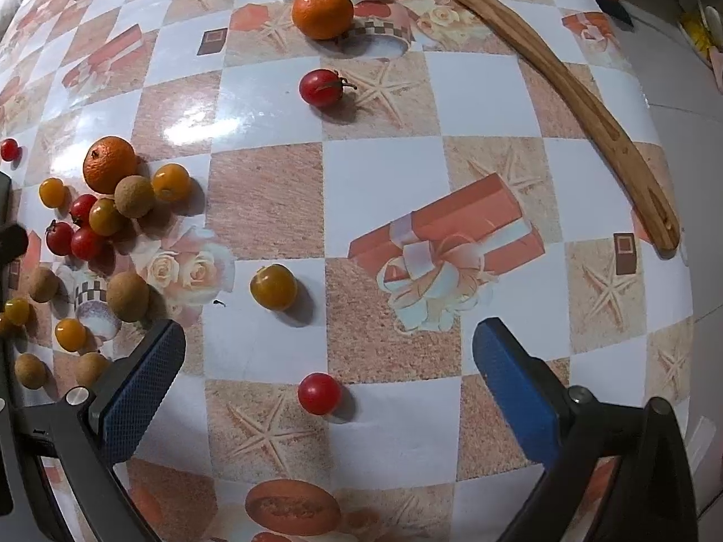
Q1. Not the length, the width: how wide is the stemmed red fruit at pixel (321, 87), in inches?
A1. 0.9 inches

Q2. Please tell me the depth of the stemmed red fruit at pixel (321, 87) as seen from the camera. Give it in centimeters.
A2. 17.2 centimeters

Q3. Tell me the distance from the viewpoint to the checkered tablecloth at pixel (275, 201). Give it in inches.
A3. 7.0 inches

